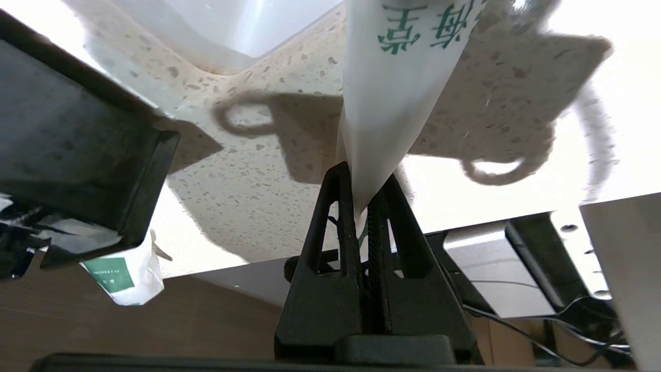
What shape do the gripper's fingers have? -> Long and tapering, with cut-out openings
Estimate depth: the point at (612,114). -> Somewhere near 4.1 inches.
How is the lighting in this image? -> Bright light overexposes parts of the scene and casts strong shadows.
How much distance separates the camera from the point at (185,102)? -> The camera is 4.8 inches from the point at (185,102).
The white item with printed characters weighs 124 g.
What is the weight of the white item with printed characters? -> It weighs 124 g.
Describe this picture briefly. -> A black two-fingered gripper holds a white item with green Chinese characters over a speckled, light-coloured countertop, with dark objects and cables around the edges.
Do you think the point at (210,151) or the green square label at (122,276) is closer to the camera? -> The closer one is the point at (210,151).
